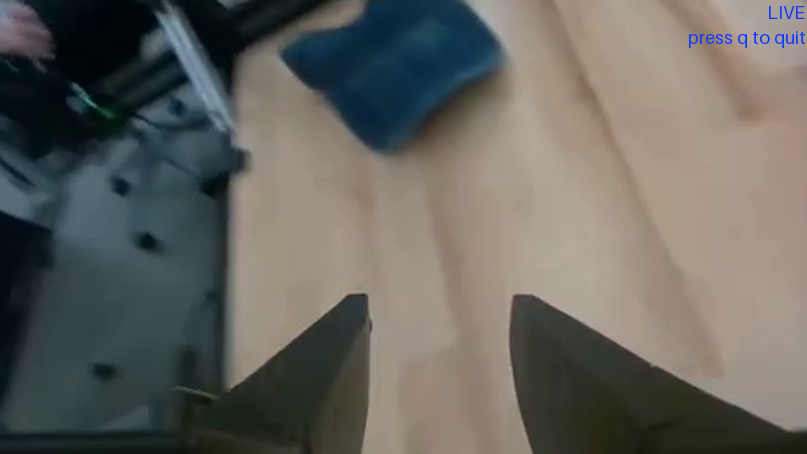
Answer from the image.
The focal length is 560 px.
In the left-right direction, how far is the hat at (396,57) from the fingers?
0.3 inches left, approximately.
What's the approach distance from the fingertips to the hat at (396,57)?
14.5 inches more.
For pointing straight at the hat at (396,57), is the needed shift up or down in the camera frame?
I'd say up.
